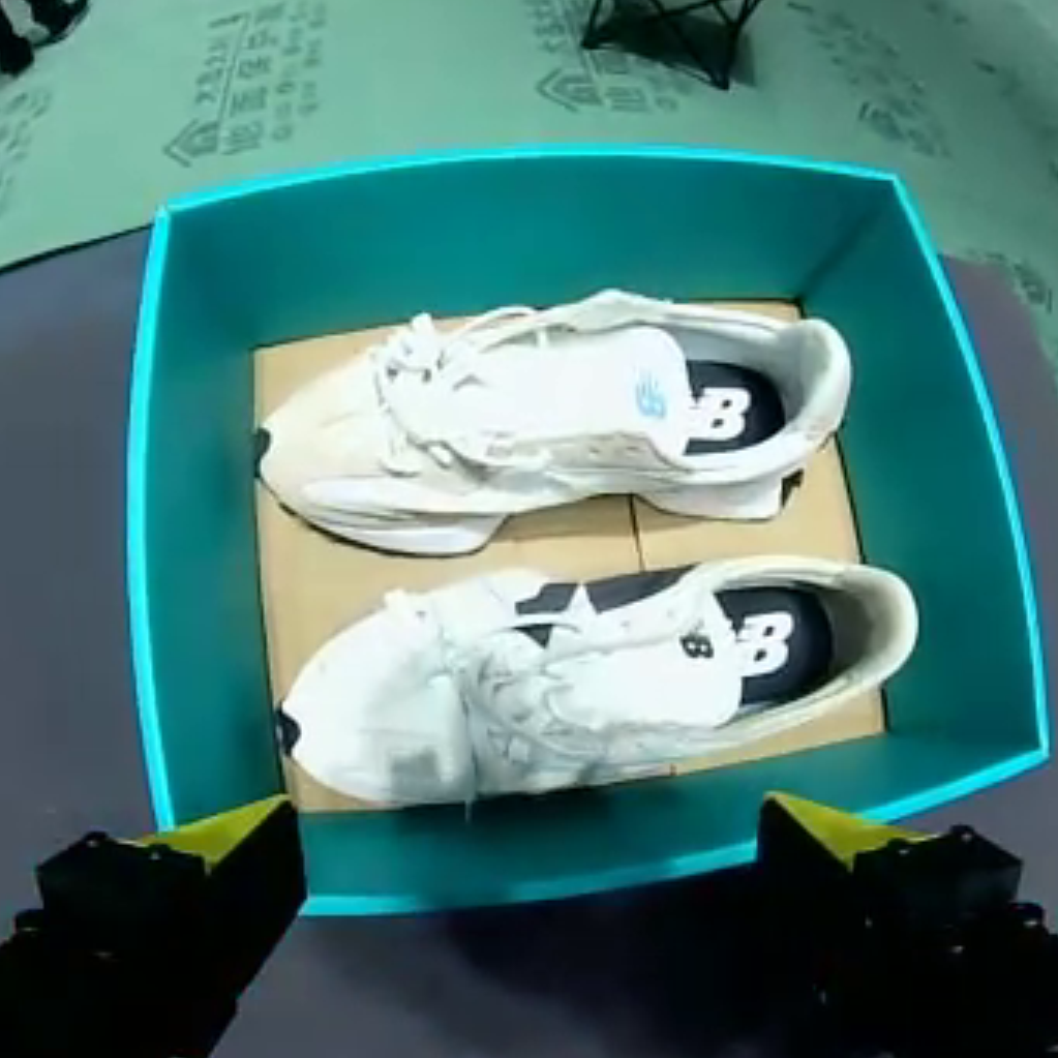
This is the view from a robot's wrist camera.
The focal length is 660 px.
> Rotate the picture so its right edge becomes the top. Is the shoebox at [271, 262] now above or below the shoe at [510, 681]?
below
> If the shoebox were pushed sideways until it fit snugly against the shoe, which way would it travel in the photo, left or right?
right
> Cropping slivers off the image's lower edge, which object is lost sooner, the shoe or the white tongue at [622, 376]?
the shoe
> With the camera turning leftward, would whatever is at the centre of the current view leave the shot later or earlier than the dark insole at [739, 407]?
later
